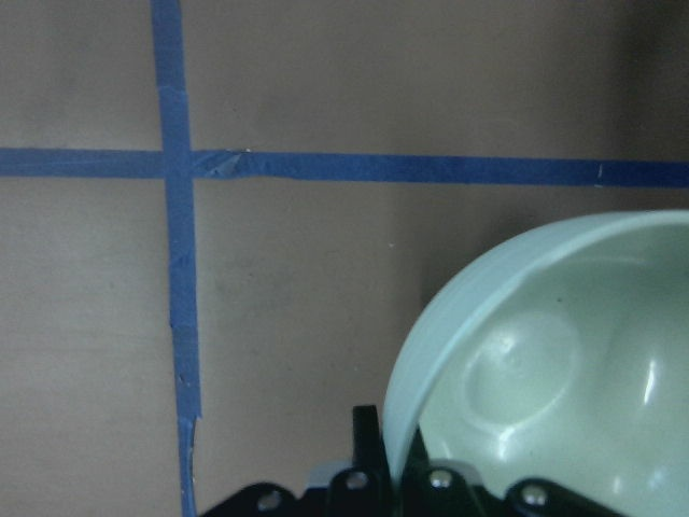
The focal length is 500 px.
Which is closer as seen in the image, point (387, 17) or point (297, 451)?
point (387, 17)

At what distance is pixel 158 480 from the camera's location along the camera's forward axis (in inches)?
8.34

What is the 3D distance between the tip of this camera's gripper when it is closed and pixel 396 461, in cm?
3.2

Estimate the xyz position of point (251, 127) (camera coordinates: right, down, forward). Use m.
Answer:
(-0.034, -0.047, 0.181)

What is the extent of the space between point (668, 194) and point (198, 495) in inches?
9.01

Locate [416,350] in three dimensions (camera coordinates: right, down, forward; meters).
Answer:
(0.022, 0.030, 0.163)

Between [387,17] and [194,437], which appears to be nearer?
[387,17]

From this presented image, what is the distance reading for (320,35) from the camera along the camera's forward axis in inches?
6.90

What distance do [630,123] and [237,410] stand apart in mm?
191

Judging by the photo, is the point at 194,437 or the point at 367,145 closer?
the point at 367,145

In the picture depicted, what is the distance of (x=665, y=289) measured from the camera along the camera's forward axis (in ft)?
0.51

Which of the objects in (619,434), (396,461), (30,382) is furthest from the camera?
(30,382)

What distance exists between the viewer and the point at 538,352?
0.596ft

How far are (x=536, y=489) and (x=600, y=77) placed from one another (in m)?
0.15

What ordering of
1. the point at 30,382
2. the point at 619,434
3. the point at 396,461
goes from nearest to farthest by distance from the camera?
the point at 396,461, the point at 619,434, the point at 30,382

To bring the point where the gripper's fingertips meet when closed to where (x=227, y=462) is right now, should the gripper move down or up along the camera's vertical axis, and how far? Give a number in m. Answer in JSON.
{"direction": "down", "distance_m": 0.029}

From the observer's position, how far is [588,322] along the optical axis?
17.4cm

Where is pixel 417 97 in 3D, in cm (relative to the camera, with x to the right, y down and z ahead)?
(2.6, -5.8, 18.2)

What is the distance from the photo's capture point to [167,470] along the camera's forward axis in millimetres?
211

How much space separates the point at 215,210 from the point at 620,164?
15.5 centimetres

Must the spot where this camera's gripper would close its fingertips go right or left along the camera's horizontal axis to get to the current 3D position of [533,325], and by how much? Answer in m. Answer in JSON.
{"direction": "right", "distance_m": 0.055}

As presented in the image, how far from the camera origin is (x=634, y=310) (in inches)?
6.48

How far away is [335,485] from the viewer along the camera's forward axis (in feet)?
0.37

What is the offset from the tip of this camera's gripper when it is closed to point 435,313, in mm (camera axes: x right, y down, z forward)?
(19, -39, 12)

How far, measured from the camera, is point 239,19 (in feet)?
0.57

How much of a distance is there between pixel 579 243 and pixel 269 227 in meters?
0.11

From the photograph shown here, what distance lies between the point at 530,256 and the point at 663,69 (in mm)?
96
